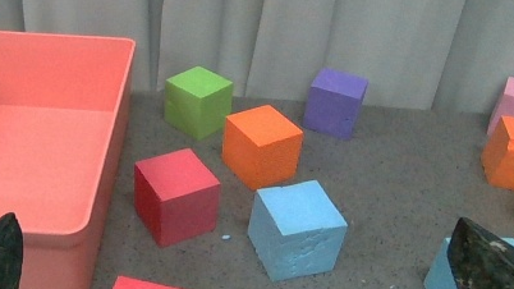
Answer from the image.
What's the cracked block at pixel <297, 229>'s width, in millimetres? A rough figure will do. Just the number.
89
